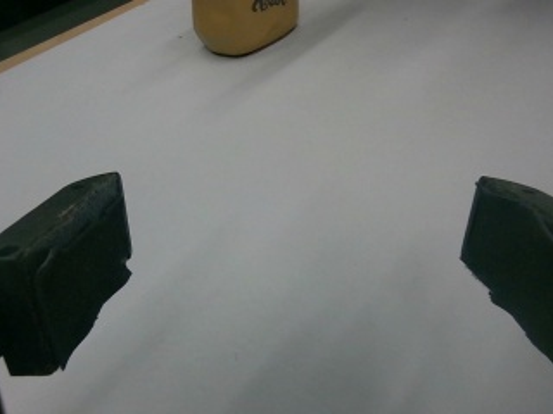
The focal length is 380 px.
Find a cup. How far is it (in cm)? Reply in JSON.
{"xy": [244, 26], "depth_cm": 26.7}
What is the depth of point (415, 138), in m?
0.193
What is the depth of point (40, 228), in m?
0.070
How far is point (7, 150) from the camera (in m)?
0.250
